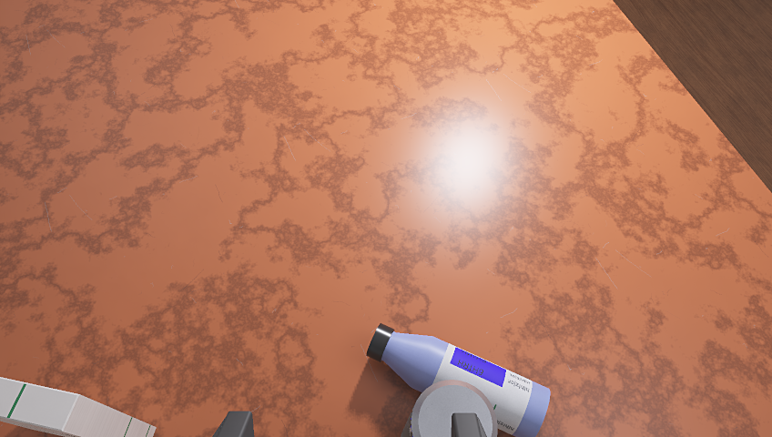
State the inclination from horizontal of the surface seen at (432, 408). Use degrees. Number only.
0
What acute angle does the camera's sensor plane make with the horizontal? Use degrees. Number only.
29
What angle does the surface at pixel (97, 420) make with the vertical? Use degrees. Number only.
0
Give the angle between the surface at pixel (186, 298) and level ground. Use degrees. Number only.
0
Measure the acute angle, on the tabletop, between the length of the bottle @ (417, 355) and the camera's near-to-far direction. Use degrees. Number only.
69
